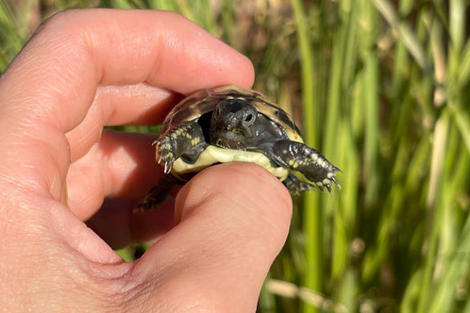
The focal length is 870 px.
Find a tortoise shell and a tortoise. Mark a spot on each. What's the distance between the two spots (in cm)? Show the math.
Tortoise shell: pixel (221, 94), depth ≈ 18.9 cm
Tortoise: pixel (234, 141), depth ≈ 19.5 cm
Difference across the image ≈ 1.1 cm
Depth difference = 19.5 - 18.9 = 0.6 cm
Total distance = √(difference across the image² + depth difference²) = √(1.1² + 0.6²) = 1.3 cm
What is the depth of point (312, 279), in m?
0.196
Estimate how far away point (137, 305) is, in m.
0.136
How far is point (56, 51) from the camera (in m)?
0.156
